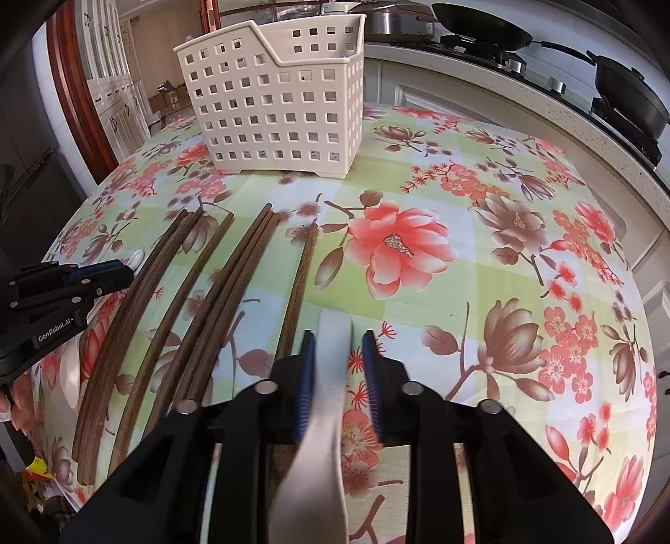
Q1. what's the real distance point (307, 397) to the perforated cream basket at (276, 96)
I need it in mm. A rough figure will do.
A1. 199

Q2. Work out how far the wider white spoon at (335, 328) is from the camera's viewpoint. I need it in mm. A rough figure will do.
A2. 135

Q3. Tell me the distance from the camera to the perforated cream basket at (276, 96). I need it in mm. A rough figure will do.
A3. 159

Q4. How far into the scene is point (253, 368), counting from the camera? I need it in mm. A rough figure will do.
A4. 127

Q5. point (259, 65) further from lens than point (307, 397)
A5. yes

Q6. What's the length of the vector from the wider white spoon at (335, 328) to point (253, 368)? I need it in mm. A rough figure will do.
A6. 49

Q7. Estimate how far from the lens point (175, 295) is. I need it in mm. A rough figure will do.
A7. 155

